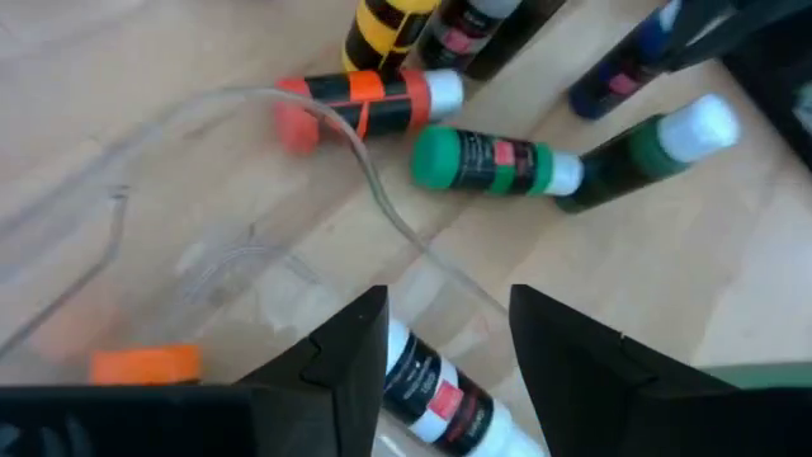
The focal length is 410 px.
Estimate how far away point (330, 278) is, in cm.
20.5
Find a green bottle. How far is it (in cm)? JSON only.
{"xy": [463, 159], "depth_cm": 21.7}
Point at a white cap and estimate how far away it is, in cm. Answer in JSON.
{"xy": [700, 128], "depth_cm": 19.3}
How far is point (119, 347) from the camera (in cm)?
16.5
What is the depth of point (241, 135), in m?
0.207
